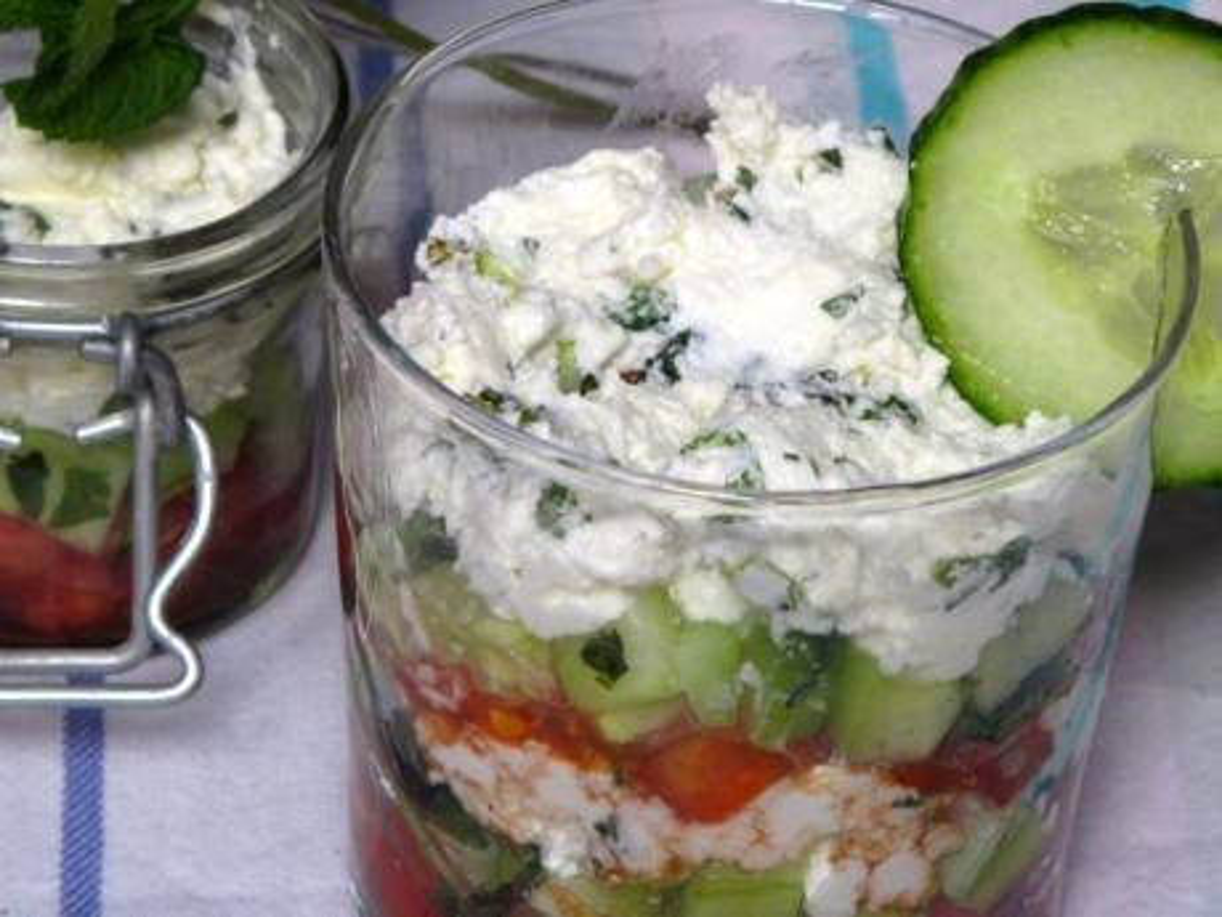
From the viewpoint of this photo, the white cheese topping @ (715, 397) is 33.5 centimetres away.
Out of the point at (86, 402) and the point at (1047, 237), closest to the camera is the point at (1047, 237).
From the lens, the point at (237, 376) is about 41.0 centimetres away.
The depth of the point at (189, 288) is 39.8 centimetres.
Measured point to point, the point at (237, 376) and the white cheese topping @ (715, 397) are 9.2 centimetres apart.
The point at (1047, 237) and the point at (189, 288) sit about 10.3 centimetres from each other.
